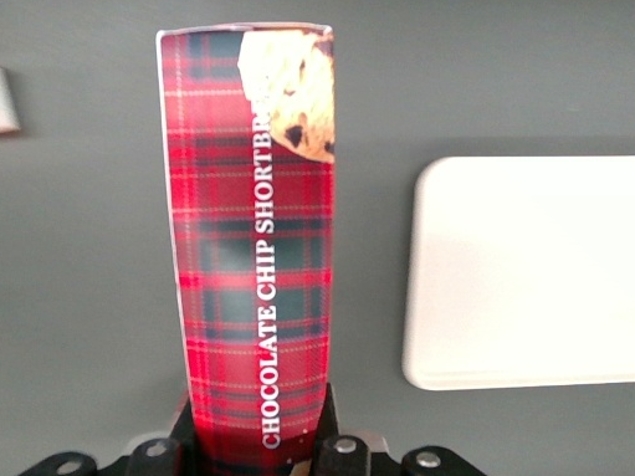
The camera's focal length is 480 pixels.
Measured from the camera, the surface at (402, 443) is 580 millimetres away.
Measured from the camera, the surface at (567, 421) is 595 millimetres away.
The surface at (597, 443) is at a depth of 608 millimetres.
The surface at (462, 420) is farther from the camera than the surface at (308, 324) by 454 millimetres.
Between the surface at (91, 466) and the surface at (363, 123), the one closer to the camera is the surface at (91, 466).
